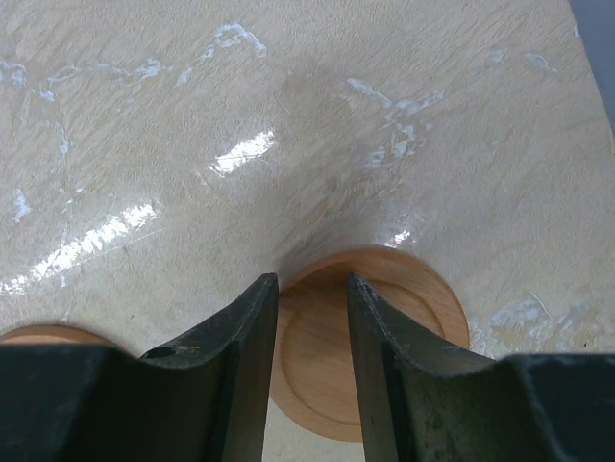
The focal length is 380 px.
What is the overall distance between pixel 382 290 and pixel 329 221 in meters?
0.035

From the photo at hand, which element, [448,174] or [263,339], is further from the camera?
[448,174]

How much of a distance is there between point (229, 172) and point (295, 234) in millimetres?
35

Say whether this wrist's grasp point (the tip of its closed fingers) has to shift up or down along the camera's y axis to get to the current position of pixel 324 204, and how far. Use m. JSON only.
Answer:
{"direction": "up", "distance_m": 0.031}

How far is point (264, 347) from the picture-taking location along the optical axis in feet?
0.355

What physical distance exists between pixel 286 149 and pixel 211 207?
38 mm

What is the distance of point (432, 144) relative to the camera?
0.475ft

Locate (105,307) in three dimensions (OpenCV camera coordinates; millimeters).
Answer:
(-90, 30, 161)

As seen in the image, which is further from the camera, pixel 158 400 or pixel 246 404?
pixel 246 404

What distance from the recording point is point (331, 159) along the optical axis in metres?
0.146

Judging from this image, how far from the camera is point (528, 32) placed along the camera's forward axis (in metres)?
0.135

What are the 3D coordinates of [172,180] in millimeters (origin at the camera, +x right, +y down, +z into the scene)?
(-56, -22, 147)

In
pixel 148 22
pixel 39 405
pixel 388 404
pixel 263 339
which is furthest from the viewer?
pixel 148 22

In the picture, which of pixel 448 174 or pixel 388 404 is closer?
pixel 388 404

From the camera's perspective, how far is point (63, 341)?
0.163 meters

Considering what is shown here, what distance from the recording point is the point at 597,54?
137 millimetres

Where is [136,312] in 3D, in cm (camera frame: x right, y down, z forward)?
(-7.7, 3.2, 16.2)

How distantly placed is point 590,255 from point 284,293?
12.9 cm

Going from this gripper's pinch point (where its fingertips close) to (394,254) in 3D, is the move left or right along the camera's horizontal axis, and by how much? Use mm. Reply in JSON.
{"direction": "right", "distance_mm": 34}

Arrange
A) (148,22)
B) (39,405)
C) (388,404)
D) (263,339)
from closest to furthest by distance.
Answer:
(39,405), (388,404), (263,339), (148,22)

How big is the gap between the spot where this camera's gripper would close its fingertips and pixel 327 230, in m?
0.022

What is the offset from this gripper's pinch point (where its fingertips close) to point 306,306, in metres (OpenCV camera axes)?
(-0.002, 0.011, 0.008)

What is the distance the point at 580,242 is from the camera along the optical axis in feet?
0.510

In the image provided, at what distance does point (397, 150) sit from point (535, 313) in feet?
0.310

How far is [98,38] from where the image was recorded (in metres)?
0.134

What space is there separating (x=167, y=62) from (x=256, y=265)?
0.083m

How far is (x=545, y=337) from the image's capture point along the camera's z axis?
167 mm
